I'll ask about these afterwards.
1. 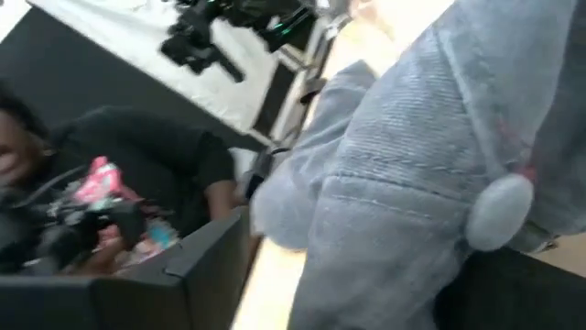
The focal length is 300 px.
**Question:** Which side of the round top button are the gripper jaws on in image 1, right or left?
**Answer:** left

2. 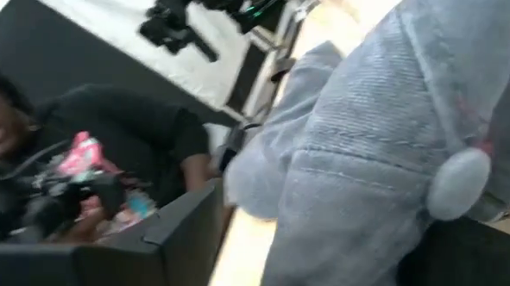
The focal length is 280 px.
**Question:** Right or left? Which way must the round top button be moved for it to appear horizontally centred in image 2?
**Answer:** left

